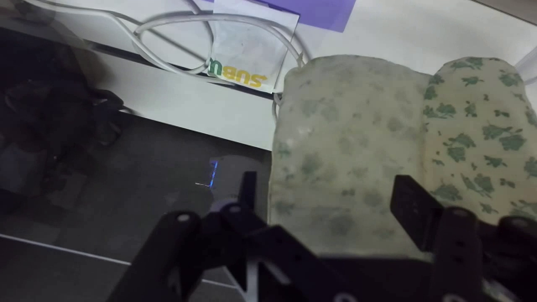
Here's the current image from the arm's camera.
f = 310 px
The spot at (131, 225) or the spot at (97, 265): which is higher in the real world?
the spot at (97, 265)
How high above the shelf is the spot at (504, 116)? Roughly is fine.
approximately 269 mm
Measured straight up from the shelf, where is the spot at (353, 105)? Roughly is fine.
approximately 277 mm
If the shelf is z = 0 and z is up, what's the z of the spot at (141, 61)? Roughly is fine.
approximately 0 mm
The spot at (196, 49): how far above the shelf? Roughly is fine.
approximately 0 mm
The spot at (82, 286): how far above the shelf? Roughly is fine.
approximately 353 mm
